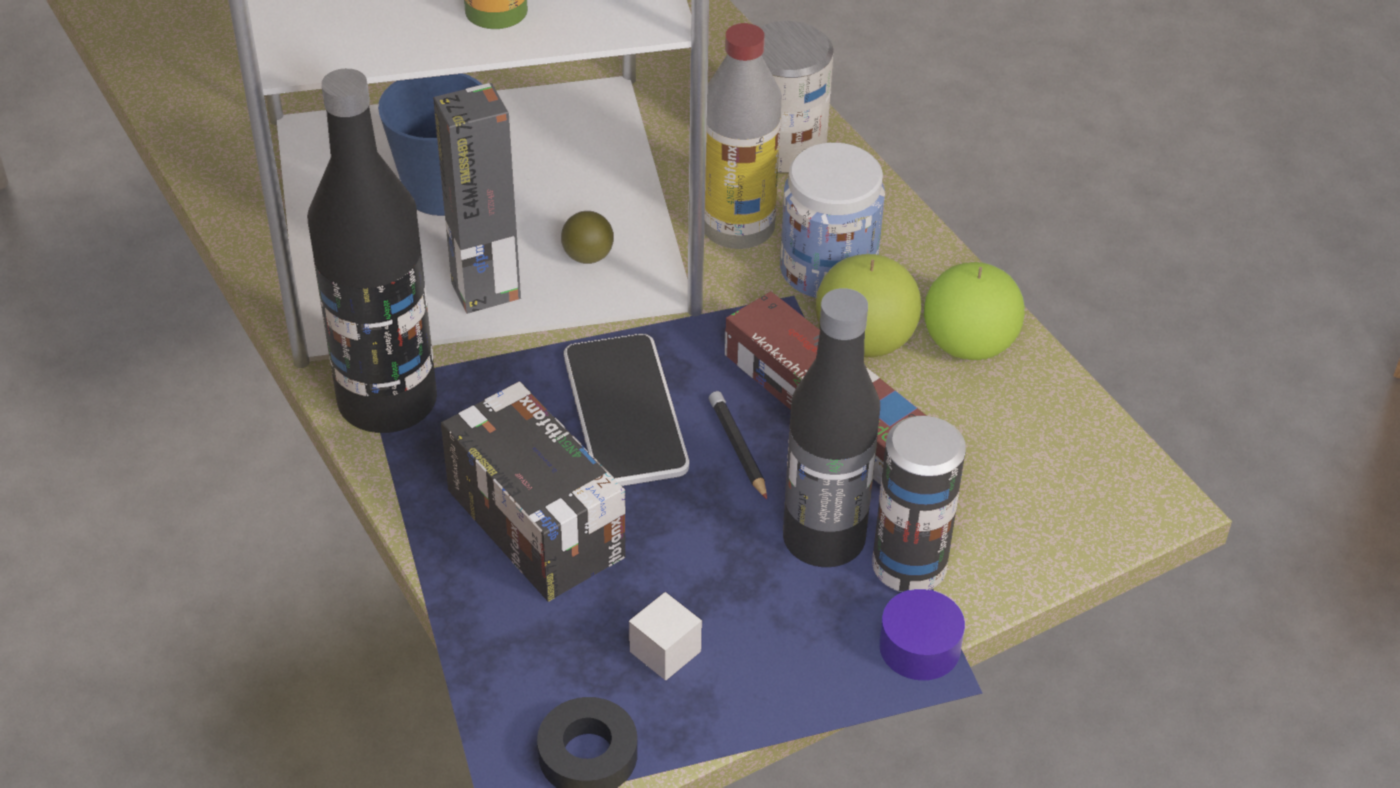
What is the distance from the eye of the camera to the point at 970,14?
323.0cm

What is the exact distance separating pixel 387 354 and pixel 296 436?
1.124m

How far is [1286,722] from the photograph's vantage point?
7.697ft

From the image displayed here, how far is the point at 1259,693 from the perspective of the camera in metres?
2.372

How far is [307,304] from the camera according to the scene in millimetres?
1674

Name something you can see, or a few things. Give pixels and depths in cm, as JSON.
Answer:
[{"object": "block", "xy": [665, 636], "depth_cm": 142.0}, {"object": "box", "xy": [534, 490], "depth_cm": 145.2}]

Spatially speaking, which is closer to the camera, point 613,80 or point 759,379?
point 759,379

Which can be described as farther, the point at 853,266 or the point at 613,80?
the point at 613,80

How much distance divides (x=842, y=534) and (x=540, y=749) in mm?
265

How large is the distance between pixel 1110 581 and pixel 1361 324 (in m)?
1.414

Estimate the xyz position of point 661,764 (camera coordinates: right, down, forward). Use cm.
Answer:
(-2.5, 24.3, 139.1)

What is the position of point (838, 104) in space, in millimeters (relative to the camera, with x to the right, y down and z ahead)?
(201, -420, 3077)

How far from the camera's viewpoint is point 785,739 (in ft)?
4.612

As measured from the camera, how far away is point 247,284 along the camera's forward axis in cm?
169.7

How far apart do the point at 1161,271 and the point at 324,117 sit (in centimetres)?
138.4

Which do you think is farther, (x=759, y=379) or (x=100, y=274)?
(x=100, y=274)

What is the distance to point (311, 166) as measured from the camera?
178.9 cm

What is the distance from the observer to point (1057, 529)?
5.032ft
